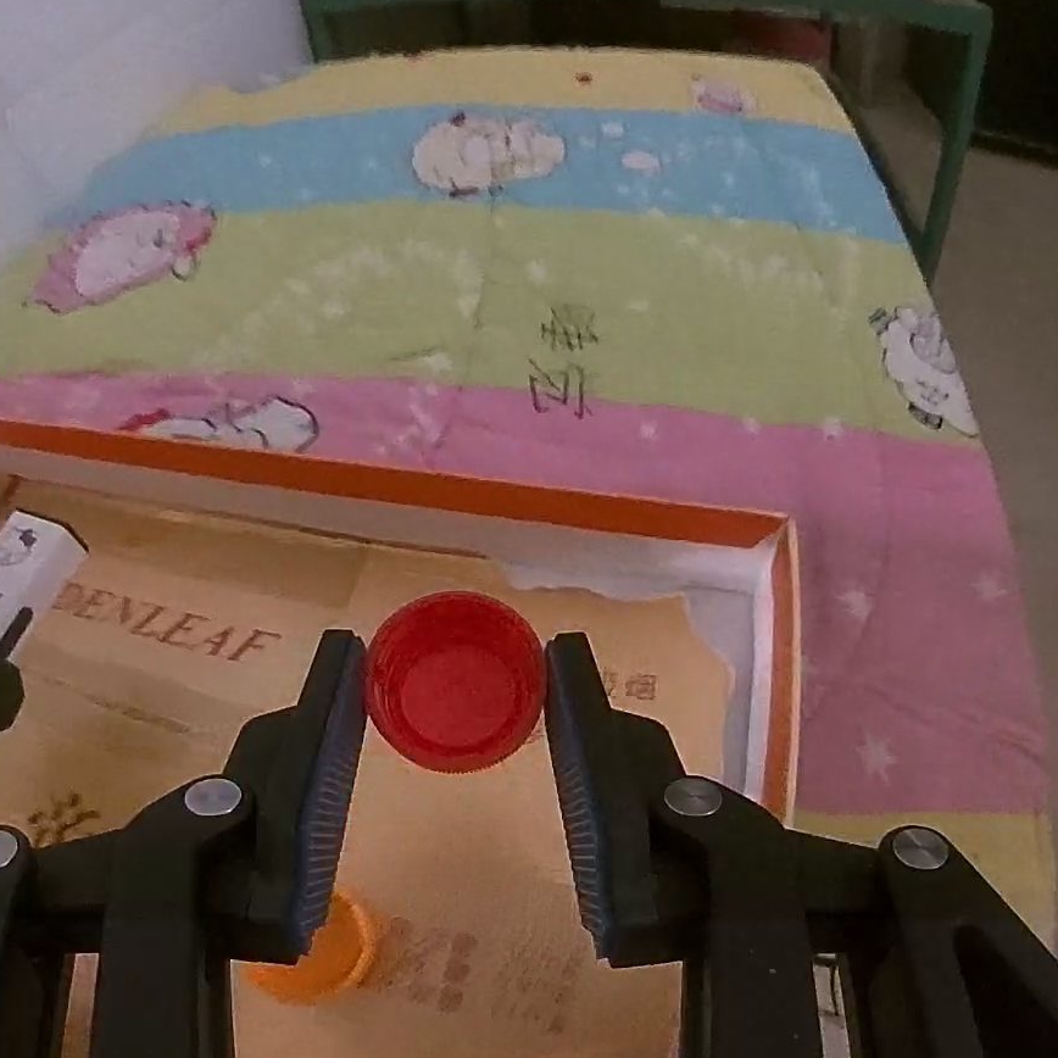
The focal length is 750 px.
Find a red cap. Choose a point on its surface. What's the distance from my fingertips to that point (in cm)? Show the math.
Where the fingertips would meet: pixel (466, 665), depth ≈ 12.9 cm
Red cap: pixel (450, 666), depth ≈ 12.1 cm
Ahead = object depth − fingertip depth = 12.1 − 12.9 = -0.8 cm
Right of the fingertips ≈ -0.3 cm
Down from the fingertips ≈ -0.2 cm
Total distance = √(ahead² + right² + down²) = √((-0.8)² + (-0.3)² + (-0.2)²) = 0.9 cm
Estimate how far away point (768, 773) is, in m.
0.137
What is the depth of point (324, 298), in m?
0.304
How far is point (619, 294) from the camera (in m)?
0.284
